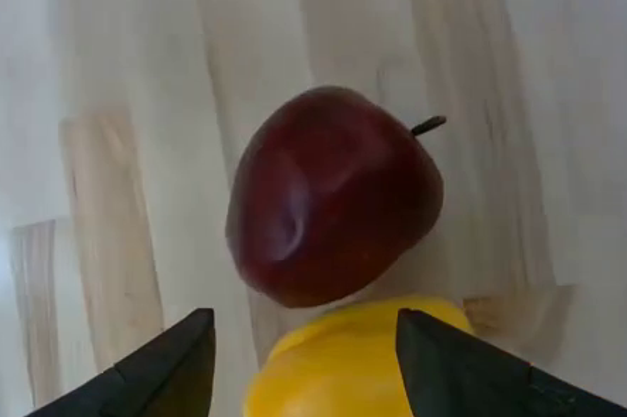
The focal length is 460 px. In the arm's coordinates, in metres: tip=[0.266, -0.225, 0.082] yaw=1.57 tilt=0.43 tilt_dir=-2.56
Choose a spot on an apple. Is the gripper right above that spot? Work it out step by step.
Apple: pixel (338, 185)
Spot straight below the gripper: (331, 304)
Offset right in the image ≈ 0.006 m
Offset up in the image ≈ 0.037 m
Image right, in the arm's axes = (cos(yaw), sin(yaw)) = (cos(1.57), sin(1.57)) = (0.001, 1.000)
Image up, in the arm's axes = (-sin(yaw), cos(yaw)) = (-1.000, 0.001)
Move = offset right × image right + offset up × image up = 0.006 × (0.001, 1.000) + 0.037 × (-1.000, 0.001) = (-0.037, 0.006) m
Target = tip + move = (0.266, -0.225) + (-0.037, 0.006) = (0.229, -0.219) m
Distance to move = √((-0.037)² + 0.006²) = 0.037 m
Lined up (within 0.02 m)? 0.037 ≥ 0.02, so no
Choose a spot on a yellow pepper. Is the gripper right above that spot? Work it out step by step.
Yellow pepper: pixel (326, 407)
Spot straight below the gripper: (331, 304)
Offset right in the image ≈ 0.001 m
Offset up in the image ≈ -0.028 m
Image right, in the arm's axes = (cos(yaw), sin(yaw)) = (cos(1.57), sin(1.57)) = (0.001, 1.000)
Image up, in the arm's axes = (-sin(yaw), cos(yaw)) = (-1.000, 0.001)
Move = offset right × image right + offset up × image up = 0.001 × (0.001, 1.000) + (-0.028) × (-1.000, 0.001) = (0.028, 0.001) m
Target = tip + move = (0.266, -0.225) + (0.028, 0.001) = (0.294, -0.224) m
Distance to move = √(0.028² + 0.001²) = 0.028 m
Lined up (within 0.02 m)? 0.028 ≥ 0.02, so no
